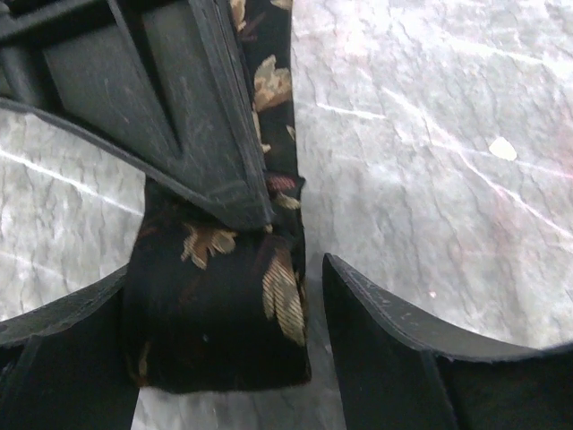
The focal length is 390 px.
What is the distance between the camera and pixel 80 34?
0.353ft

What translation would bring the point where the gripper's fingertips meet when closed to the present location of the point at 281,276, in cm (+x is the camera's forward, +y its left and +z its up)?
(-4.7, -1.6, 0.2)

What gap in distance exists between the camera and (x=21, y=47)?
0.105 metres

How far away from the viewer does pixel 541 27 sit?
185mm

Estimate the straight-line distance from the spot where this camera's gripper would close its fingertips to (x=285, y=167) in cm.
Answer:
4.3

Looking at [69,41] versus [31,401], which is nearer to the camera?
[31,401]

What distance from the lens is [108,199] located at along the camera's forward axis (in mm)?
172

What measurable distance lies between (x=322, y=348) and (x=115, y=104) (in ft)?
0.364

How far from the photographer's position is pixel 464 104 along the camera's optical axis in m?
0.175

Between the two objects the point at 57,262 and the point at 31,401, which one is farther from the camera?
the point at 57,262

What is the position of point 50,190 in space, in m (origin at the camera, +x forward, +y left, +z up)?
(0.175, 0.112, 0.012)

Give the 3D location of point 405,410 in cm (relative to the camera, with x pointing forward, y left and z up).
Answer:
(6.9, -2.1, -3.5)

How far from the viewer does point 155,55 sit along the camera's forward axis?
10.6 cm

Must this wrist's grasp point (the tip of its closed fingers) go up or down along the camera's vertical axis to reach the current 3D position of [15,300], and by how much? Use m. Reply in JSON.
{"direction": "down", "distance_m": 0.019}

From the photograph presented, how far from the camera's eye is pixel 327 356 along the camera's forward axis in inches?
5.74

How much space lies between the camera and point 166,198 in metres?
0.123

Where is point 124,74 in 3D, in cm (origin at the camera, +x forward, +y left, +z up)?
(10.9, 4.7, 4.1)

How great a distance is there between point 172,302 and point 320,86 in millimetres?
126

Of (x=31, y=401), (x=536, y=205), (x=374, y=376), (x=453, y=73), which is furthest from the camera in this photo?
(x=453, y=73)

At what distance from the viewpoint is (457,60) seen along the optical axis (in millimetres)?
182

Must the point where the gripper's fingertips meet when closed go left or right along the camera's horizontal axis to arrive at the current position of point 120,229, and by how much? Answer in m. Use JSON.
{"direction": "left", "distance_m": 0.057}

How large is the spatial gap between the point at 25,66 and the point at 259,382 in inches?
4.41

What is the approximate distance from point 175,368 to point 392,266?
0.300 ft

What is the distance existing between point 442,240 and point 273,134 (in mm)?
81

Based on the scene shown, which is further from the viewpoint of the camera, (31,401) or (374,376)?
(374,376)

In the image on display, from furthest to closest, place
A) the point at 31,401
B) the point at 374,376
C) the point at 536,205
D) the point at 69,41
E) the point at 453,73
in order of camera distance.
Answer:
1. the point at 453,73
2. the point at 536,205
3. the point at 69,41
4. the point at 374,376
5. the point at 31,401

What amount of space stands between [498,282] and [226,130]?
0.116 m
